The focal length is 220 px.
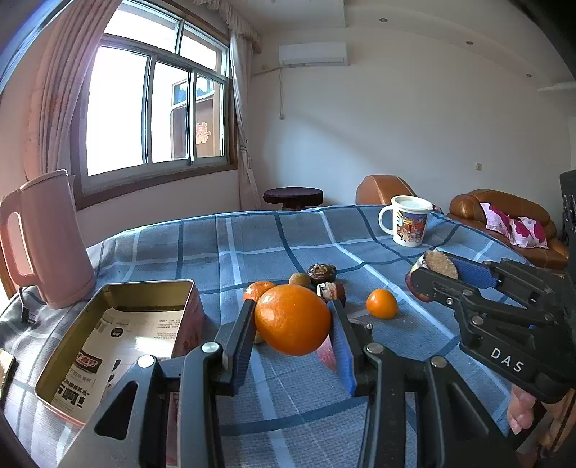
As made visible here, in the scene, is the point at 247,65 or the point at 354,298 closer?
the point at 354,298

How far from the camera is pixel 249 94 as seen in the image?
225.5cm

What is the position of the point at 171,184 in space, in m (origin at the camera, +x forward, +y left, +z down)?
(1.411, 0.865, -0.470)

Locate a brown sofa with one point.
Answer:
(504, 212)

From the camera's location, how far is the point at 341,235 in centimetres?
47.5

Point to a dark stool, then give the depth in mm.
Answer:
(293, 196), 2120 mm

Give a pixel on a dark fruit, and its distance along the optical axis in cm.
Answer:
(322, 272), 31.2 cm

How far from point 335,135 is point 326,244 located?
2.285 metres

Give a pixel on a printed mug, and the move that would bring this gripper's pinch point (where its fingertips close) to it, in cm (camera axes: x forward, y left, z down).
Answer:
(411, 224), offset (29.1, -26.0, -8.5)

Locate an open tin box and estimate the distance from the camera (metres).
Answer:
[144,284], 0.235 metres

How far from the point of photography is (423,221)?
413 mm

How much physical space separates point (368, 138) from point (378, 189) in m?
1.243

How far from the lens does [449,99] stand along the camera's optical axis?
170.9cm

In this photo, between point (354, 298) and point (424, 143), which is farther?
point (424, 143)

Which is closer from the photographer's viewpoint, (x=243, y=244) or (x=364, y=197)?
(x=243, y=244)

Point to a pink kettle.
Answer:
(46,241)

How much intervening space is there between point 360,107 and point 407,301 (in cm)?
255.4

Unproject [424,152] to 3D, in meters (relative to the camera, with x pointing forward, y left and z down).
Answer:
(2.090, -1.600, -1.130)

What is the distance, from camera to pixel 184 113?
59.49 inches

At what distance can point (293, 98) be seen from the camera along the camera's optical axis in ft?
7.193

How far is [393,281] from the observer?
312 millimetres

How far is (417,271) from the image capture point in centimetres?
14.0

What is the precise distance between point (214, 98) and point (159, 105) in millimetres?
893
